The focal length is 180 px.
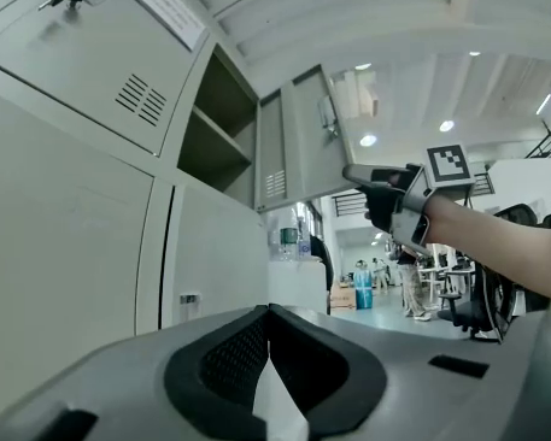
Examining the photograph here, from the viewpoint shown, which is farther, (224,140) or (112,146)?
(224,140)

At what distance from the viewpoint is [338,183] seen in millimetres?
385

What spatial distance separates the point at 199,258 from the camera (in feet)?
0.84

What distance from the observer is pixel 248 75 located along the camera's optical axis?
49.59 inches

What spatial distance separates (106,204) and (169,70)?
25.2cm

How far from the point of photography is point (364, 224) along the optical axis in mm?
5407

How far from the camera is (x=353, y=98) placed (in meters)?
3.86

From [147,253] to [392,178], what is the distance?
13.93 inches

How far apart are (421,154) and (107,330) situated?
7326mm

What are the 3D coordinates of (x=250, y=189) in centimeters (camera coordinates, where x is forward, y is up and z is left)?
(51.2, 8.8, 7.2)

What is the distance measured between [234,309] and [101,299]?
0.22 m

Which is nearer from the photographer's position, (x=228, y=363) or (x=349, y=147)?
(x=228, y=363)

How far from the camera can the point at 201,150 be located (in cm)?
48.5

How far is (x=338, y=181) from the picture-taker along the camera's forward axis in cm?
38.6

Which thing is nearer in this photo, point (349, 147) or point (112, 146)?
point (112, 146)

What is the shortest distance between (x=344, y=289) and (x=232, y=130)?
4.12 m

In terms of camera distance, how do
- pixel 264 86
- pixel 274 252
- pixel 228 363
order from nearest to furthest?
1. pixel 228 363
2. pixel 274 252
3. pixel 264 86

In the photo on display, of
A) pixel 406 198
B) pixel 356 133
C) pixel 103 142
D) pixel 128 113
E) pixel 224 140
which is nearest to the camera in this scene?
pixel 103 142

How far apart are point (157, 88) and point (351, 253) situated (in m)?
6.05

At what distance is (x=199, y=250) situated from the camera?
0.849ft

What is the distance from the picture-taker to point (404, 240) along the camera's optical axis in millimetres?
242

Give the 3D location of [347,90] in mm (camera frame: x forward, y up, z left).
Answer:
(3698, 3090, -1785)

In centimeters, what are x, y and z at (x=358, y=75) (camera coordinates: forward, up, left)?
(331.2, 327.4, -194.9)
